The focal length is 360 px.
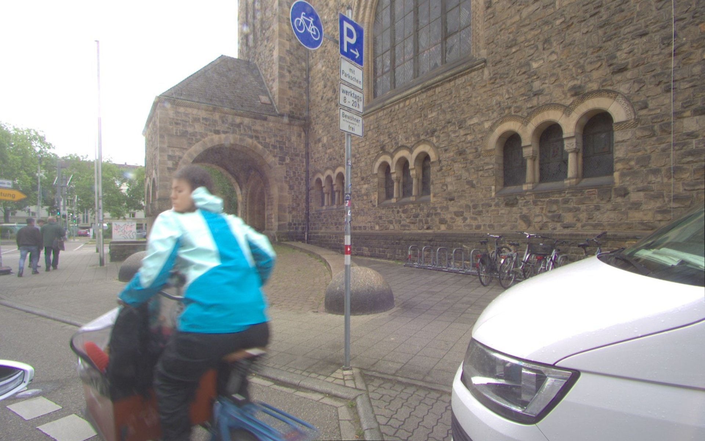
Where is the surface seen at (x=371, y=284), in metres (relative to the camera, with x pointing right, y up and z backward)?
(0.32, -0.95, -6.22)

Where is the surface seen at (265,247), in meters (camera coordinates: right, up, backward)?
(-0.42, -0.09, -1.74)

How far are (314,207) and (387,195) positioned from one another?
553cm

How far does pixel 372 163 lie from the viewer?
586 inches

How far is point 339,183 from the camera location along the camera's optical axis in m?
17.2

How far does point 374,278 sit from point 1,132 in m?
73.6

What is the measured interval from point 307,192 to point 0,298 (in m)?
12.9

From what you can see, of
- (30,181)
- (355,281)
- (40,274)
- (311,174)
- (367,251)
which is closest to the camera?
(355,281)

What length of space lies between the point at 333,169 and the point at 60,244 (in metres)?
10.8

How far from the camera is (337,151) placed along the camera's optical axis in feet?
55.9

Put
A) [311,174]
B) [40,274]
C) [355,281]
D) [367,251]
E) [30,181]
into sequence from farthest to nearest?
[30,181]
[311,174]
[367,251]
[40,274]
[355,281]

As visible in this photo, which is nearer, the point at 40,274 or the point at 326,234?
the point at 40,274

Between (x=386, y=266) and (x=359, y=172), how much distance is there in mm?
5034

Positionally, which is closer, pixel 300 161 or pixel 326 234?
pixel 326 234

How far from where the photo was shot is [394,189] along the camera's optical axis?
551 inches

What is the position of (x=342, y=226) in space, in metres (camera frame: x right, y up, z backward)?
(-0.50, 0.04, -16.68)

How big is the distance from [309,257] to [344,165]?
4723 mm

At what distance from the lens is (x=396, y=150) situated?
1344 centimetres

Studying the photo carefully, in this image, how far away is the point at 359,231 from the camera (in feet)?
50.4

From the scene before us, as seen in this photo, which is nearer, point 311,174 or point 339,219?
point 339,219

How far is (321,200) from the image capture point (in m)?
19.0

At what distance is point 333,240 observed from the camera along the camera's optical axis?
17.0 m

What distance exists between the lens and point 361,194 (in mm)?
15402
